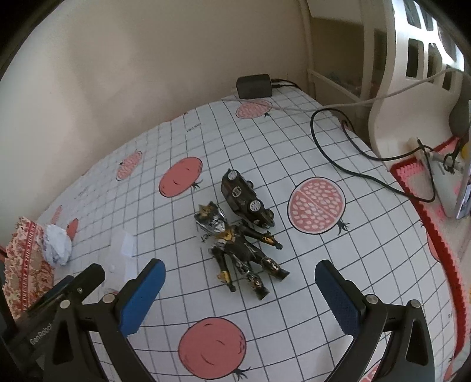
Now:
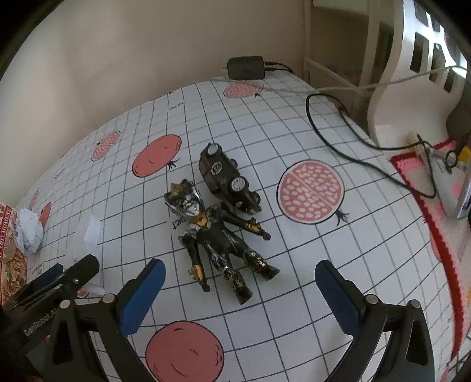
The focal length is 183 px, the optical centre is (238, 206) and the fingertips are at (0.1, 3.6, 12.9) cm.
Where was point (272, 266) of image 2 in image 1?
[284, 270]
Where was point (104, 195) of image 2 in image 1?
[135, 213]
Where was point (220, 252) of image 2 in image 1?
[243, 260]
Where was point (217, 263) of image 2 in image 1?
[241, 268]
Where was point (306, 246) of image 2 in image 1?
[312, 253]
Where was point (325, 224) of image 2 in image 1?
[328, 234]
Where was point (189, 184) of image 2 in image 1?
[215, 206]
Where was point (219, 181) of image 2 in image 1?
[240, 202]
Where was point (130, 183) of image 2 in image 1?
[159, 202]
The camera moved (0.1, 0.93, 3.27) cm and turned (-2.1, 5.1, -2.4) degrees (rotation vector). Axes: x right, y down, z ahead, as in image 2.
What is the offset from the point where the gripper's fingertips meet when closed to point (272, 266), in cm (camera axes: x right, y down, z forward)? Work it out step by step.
In image 1: (284, 270)
Lens distortion: small
With the camera's turn undone = (284, 270) rotated by (2.1, -5.1, 2.4) degrees = (264, 263)
Disparity in x = 264 − 272 = -8 px, too small to triangulate
Estimated depth ≈ 11.7 cm
Right of the camera ≈ 2.3 cm
Down from the camera ≈ 4.1 cm
From the fingertips = (right, down, depth) − fingertips = (2.3, 4.1, 11.7) − (0.1, 3.6, 12.9) = (2.2, 0.5, -1.2) cm
Between the fingers? maybe
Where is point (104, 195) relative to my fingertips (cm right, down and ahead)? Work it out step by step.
In image 1: (135, 213)
Lens distortion: too large to triangulate
Estimated depth ≈ 18.7 cm
Right of the camera ≈ -17.0 cm
Down from the camera ≈ -1.3 cm
From the fingertips = (right, down, depth) − fingertips = (-17.0, -1.3, 18.7) − (0.1, 3.6, 12.9) = (-17.1, -4.9, 5.8) cm
Between the fingers? no
